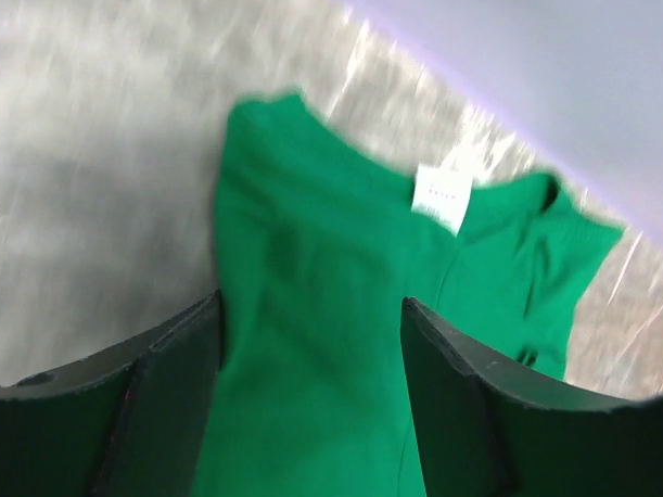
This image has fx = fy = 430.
which farther point (x=65, y=195) or point (x=284, y=118)	Point (x=284, y=118)
point (x=319, y=14) vs point (x=97, y=384) depth delta	9.3 cm
point (x=270, y=427) z distance from camera	16.2 cm
